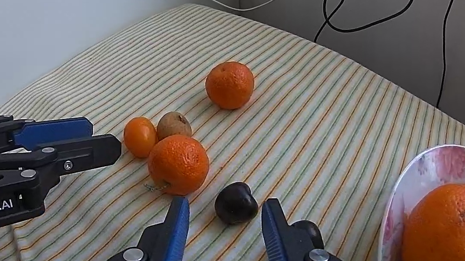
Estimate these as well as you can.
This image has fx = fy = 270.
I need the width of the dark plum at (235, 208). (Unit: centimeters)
2.3cm
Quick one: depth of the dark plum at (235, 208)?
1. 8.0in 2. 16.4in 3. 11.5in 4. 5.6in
4. 5.6in
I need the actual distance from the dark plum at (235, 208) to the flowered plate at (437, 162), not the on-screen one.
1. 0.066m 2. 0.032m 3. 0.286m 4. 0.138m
4. 0.138m
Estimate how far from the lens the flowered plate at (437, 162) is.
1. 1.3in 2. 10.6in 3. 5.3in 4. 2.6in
3. 5.3in
